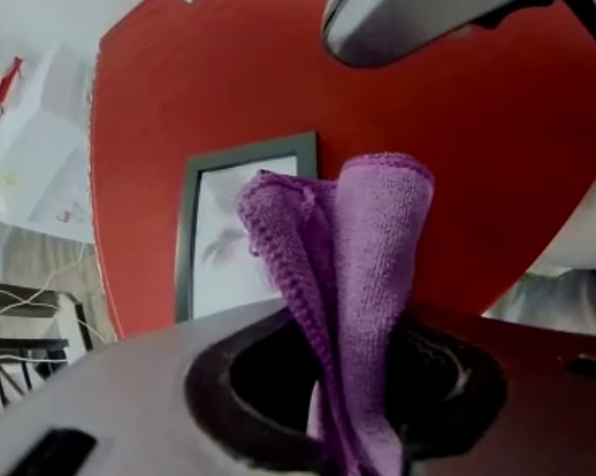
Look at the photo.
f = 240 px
Distance of the folded cloth at <362, 247> from the lens in inches? Roughly is fine. Leave out the unit. 3
Tell me how far into the scene point <396, 260> sits, measured from the camera. (Unit: inches) Roughly is fine. Leave out the unit. 3
What's the camera's distance to point <375, 75> in inches? Roughly is fine. Leave out the unit. 6
please estimate depth for point <299, 300>
(Unit: inches) Roughly is fine. Leave out the unit. 3
In three-dimensional space, how far apart are point <396, 260> and point <257, 104> in inches? Roughly is fine. Leave out the unit. 7
How far is the folded cloth at <362, 247> located from point <267, 160> in inches? Roughly is fine. Leave out the unit. 4
From where the camera stands, is point <444, 108> or point <301, 7> closer? point <444, 108>
How distant is point <375, 75> from point <299, 300> in inches? Roughly is fine. Leave out the unit. 7
